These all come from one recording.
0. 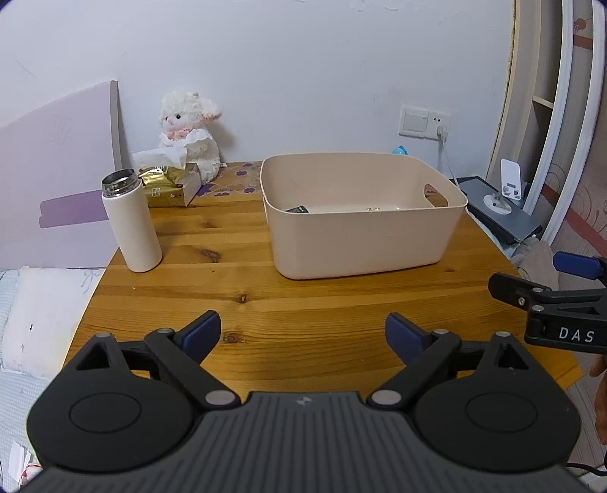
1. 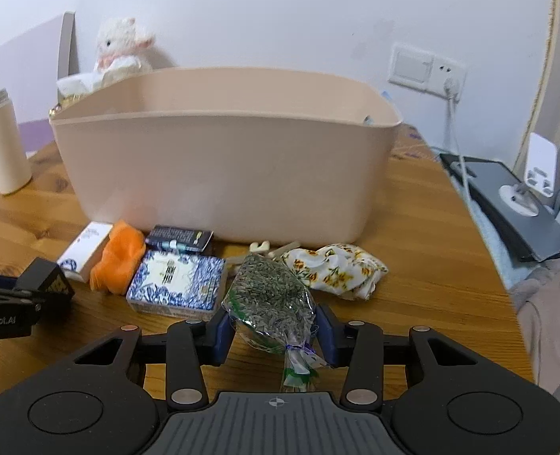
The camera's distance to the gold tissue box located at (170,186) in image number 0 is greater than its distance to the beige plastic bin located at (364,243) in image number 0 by 18.5 centimeters.
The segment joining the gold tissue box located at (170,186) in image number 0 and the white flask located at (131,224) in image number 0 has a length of 21.7 centimeters.
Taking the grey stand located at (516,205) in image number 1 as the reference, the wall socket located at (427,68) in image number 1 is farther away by 7.8 centimeters.
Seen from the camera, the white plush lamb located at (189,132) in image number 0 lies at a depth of 58.3 centimeters.
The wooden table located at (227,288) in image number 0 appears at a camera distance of 38.7 centimeters.
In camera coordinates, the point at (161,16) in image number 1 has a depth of 51.7 centimeters.
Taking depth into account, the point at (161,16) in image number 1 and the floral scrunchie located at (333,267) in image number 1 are 67.5 centimeters apart.
